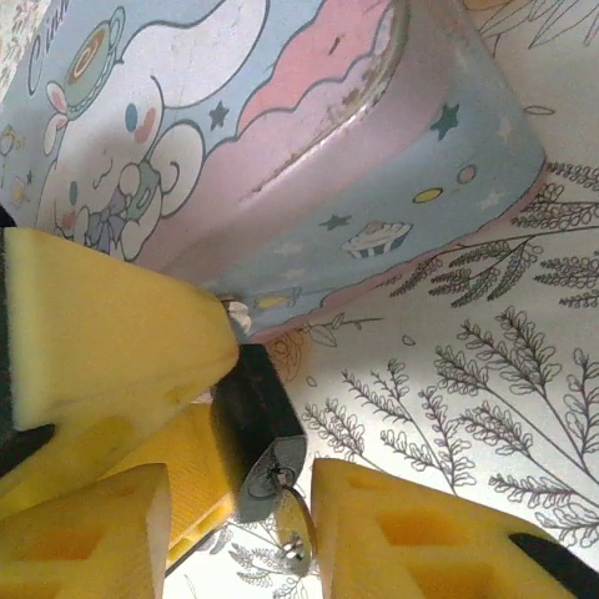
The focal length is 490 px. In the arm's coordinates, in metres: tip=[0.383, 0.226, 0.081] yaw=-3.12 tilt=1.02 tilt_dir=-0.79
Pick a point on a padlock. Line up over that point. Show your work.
Padlock: at (252, 418)
Spot straight below the gripper: (240, 484)
Error right in the image ≈ 0.004 m
Error up in the image ≈ 0.012 m
Image right, in the arm's axes = (cos(yaw), sin(yaw)) = (cos(-3.12), sin(-3.12)) = (-1.000, -0.022)
Image up, in the arm's axes = (-sin(yaw), cos(yaw)) = (0.022, -1.000)
Move = error right × image right + error up × image up = 0.004 × (-1.000, -0.022) + 0.012 × (0.022, -1.000) = (-0.004, -0.012) m
Goal = tip + move = (0.383, 0.226) + (-0.004, -0.012) = (0.379, 0.214) m
Length of the move = √((-0.004)² + (-0.012)²) = 0.013 m
Lined up before the move (within 0.02 m)? 0.013 < 0.02, so yes
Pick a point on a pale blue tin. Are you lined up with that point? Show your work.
Pale blue tin: at (243, 136)
Spot straight below the gripper: (240, 484)
Error right in the image ≈ 0.017 m
Error up in the image ≈ 0.062 m
Image right, in the arm's axes = (cos(yaw), sin(yaw)) = (cos(-3.12), sin(-3.12)) = (-1.000, -0.022)
Image up, in the arm's axes = (-sin(yaw), cos(yaw)) = (0.022, -1.000)
Move = error right × image right + error up × image up = 0.017 × (-1.000, -0.022) + 0.062 × (0.022, -1.000) = (-0.016, -0.062) m
Goal = tip + move = (0.383, 0.226) + (-0.016, -0.062) = (0.367, 0.164) m
Length of the move = √((-0.016)² + (-0.062)²) = 0.064 m
Lined up (within 0.02 m)? 0.064 ≥ 0.02, so no
